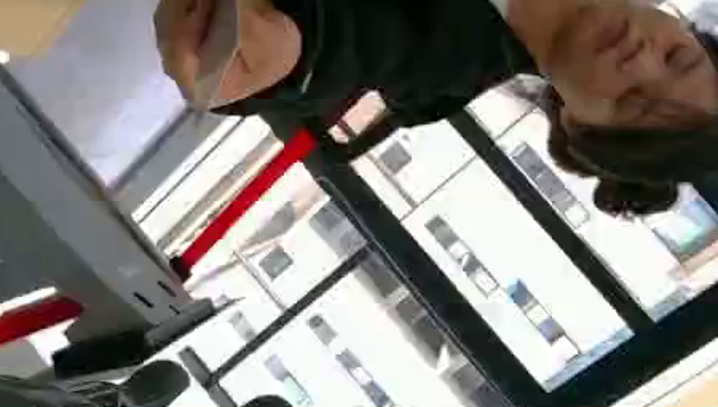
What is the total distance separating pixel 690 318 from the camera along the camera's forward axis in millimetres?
3190

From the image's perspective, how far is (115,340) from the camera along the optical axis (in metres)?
1.253

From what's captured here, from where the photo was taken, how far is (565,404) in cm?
334.6

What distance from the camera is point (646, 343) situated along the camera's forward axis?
3.238 m
